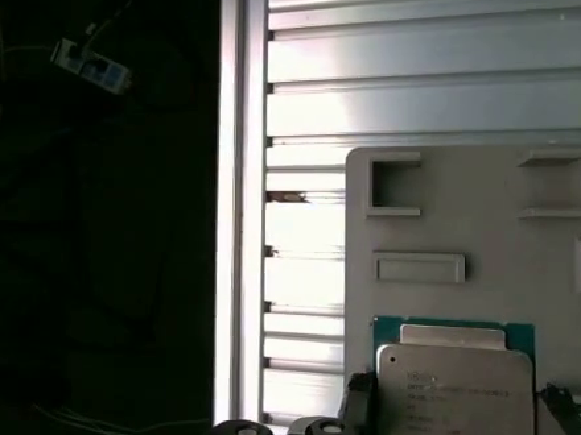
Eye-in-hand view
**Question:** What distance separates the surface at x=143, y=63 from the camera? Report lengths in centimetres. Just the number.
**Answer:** 116.2

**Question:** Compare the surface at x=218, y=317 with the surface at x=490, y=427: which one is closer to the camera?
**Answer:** surface at x=490, y=427

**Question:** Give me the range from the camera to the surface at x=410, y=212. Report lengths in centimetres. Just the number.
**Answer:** 33.1

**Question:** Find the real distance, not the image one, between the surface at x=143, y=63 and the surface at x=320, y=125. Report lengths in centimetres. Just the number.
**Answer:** 91.6

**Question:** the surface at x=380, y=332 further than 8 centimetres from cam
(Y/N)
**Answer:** Y

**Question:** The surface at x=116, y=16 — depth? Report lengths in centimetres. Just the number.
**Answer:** 117.7

